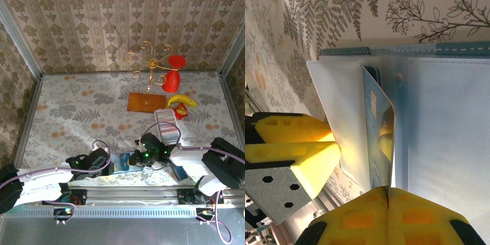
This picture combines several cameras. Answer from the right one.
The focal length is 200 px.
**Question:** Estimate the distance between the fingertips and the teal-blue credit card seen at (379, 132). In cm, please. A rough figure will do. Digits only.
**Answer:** 3

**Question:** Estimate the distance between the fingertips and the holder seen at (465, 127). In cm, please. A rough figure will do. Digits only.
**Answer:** 5

